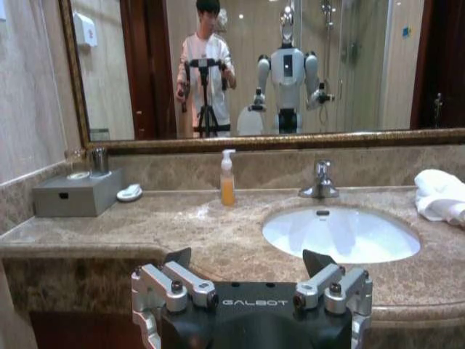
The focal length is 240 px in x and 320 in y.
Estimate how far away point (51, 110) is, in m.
1.092
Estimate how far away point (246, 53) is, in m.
3.180
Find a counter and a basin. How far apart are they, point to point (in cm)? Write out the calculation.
Counter: pixel (182, 233), depth ≈ 74.8 cm
Basin: pixel (341, 233), depth ≈ 76.6 cm
Offset in the image plane ≈ 51.3 cm
Depth offset = 76.6 - 74.8 = 1.8 cm
Total distance = √(offset in the image plane² + depth offset²) = √(51.3² + 1.8²) = 51.3 cm
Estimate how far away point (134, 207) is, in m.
0.928
